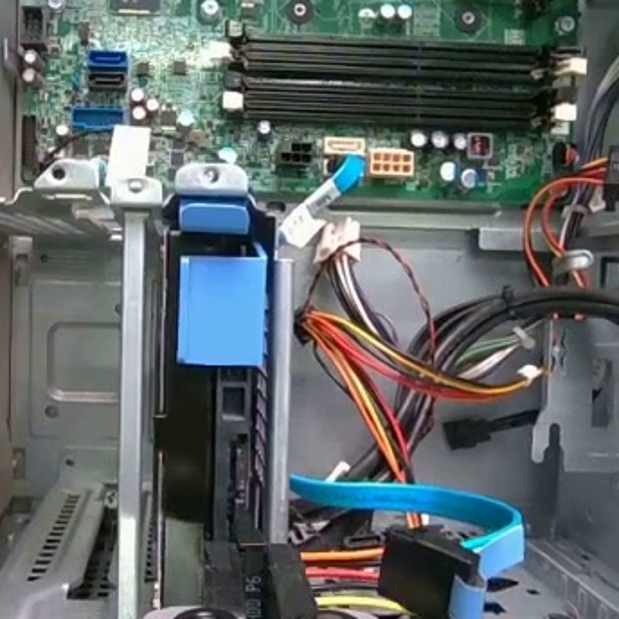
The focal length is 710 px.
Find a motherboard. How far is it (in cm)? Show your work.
Location: (263, 13)
Edge pixels: (22, 22), (576, 34)
Size in pixels = sqrt((576 - 22)^2 + (34 - 22)^2) = 554 px
True size ≈ 24.2 cm
Depth = focal length * true size / size in pixels = 710 * 24.2 / 554 = 31.0 cm
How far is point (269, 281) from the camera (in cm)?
18.0
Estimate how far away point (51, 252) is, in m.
0.321
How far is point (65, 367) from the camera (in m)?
0.324
